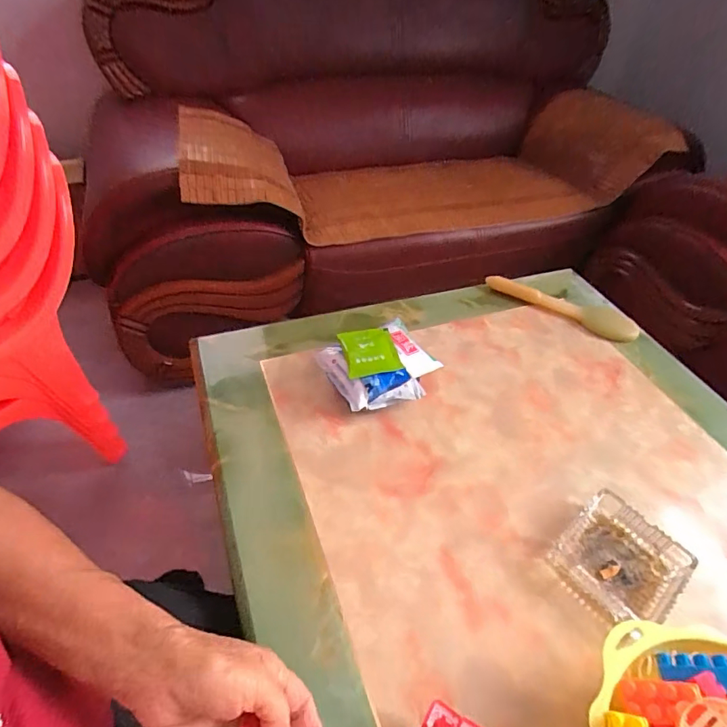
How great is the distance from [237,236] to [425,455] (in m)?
0.704

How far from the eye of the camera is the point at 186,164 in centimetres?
105.4

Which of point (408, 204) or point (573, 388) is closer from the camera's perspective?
point (573, 388)

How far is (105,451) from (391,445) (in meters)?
0.764

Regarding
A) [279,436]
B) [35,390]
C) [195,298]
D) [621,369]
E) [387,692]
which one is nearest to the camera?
[387,692]

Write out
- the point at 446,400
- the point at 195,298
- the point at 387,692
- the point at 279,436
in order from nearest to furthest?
the point at 387,692, the point at 279,436, the point at 446,400, the point at 195,298

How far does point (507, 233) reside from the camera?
1.351m

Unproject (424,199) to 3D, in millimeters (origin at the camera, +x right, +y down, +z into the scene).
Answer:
(185, -496, 1409)

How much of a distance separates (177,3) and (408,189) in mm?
883

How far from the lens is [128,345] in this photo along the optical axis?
1.133 meters

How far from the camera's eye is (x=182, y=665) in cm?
28.8

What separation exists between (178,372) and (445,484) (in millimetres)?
911

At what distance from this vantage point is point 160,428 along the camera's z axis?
1.297m

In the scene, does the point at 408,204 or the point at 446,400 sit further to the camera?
the point at 408,204

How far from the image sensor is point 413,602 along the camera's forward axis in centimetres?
51.5

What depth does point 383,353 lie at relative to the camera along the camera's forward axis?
2.228 feet

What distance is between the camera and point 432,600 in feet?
1.704

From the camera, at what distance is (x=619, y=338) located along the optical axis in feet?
2.816

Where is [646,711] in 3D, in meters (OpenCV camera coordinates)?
(0.235, 0.288, 0.394)

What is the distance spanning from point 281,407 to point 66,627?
41.0 centimetres

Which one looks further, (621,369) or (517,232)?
(517,232)

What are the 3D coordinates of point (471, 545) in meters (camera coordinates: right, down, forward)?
(0.129, 0.217, 0.565)

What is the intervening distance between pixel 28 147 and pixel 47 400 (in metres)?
0.460
